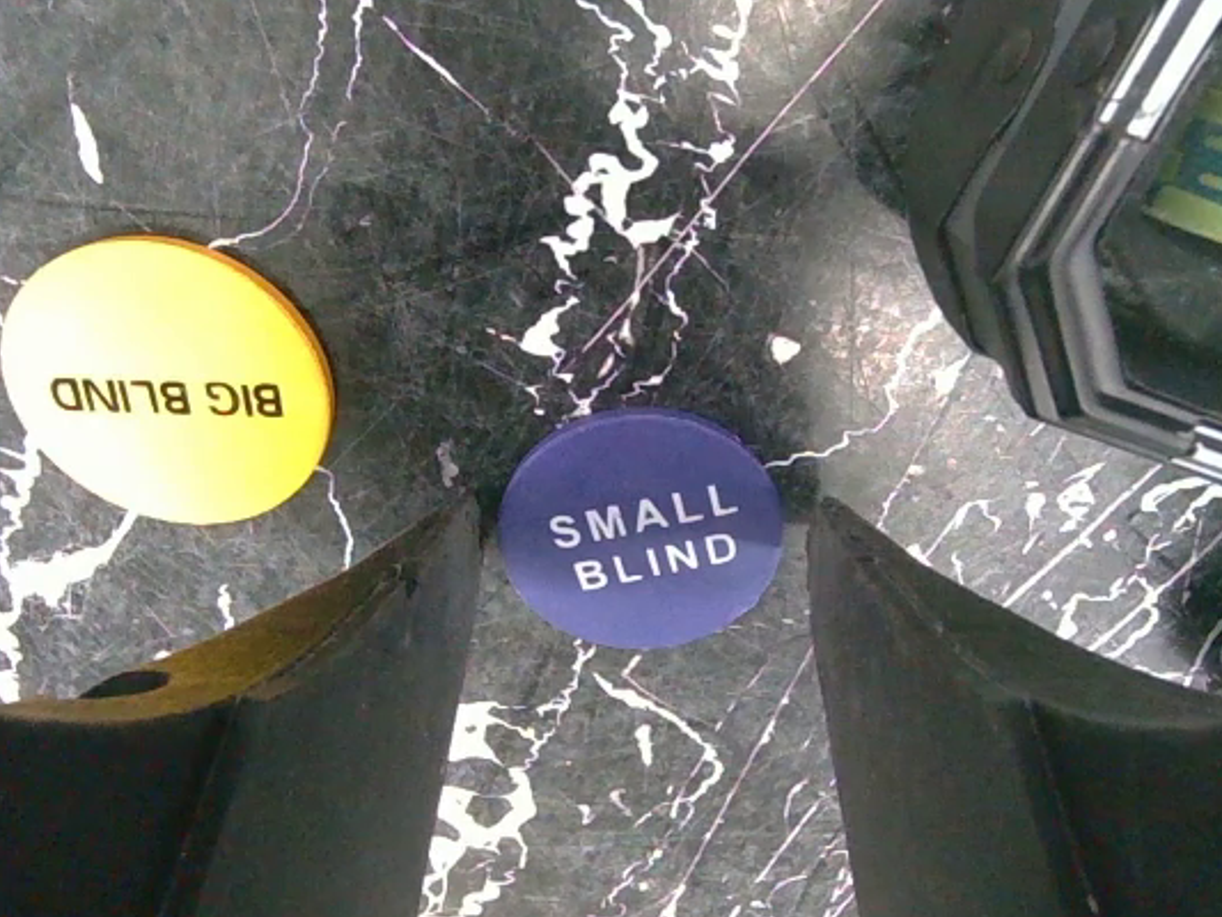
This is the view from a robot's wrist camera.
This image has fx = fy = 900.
From this photo, how wide is the yellow BIG BLIND button at (x=168, y=379)? Use a full sentence. Answer: The real-world width of the yellow BIG BLIND button at (x=168, y=379) is close to 4.8 centimetres.
Tell me which of the marbled table at (x=604, y=118) and the blue SMALL BLIND button at (x=640, y=530) sits nearer to the lens. Use a full sentence. Answer: Of the blue SMALL BLIND button at (x=640, y=530) and the marbled table at (x=604, y=118), the one nearer the lens is the marbled table.
Say how far the yellow BIG BLIND button at (x=168, y=379) is from the blue SMALL BLIND button at (x=640, y=530). Use a full sentence. Answer: Going straight from the yellow BIG BLIND button at (x=168, y=379) to the blue SMALL BLIND button at (x=640, y=530) covers 7.6 centimetres.
